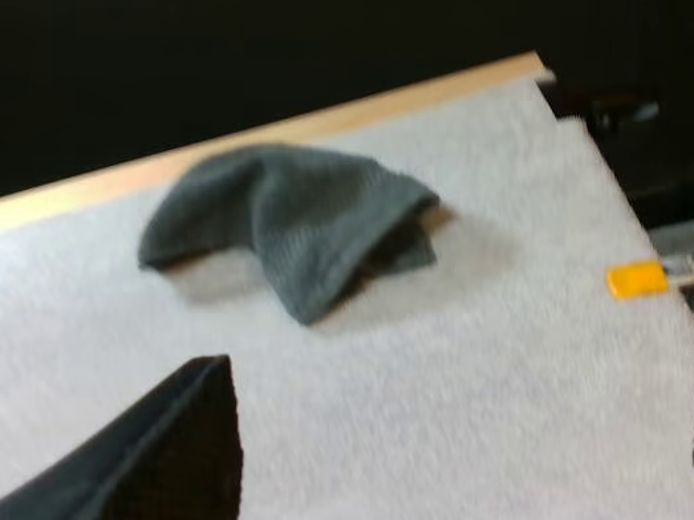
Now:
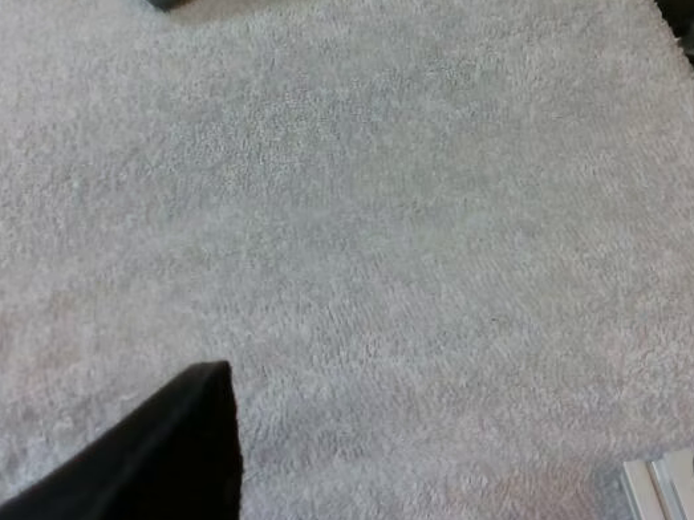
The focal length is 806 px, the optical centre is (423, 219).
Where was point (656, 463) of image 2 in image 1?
out of view
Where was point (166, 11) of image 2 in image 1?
[308, 326]
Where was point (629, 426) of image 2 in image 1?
out of view
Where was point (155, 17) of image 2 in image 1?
[300, 331]
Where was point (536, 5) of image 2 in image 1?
[601, 325]
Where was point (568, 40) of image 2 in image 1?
[629, 355]
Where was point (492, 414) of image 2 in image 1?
out of view
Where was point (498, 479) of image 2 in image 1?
out of view
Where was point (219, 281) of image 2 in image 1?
out of view
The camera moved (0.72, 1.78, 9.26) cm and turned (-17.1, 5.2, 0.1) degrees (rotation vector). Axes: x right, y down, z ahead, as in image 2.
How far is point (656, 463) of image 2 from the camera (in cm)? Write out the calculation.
Match in image 1: out of view, so can't triangulate
Estimated depth ~ 25.8 cm
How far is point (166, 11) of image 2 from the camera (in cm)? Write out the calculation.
Match in image 1: (308, 326)
Lens distortion: small
With the camera's turn undone = (308, 326) rotated by (17.1, -5.2, -0.1) degrees = (231, 83)
Parallax in y = 83 - 11 = 72 px
Pixels from centre = 83 - 219 = -136 px
Depth = (focal length * move down - pixels from centre * move ahead) / parallax = (806 * 1.78 - (-136) * 9.26) / 72 = (1434.68 - (-1259.36)) / 72 = 2694.04 / 72 = 37.4 cm
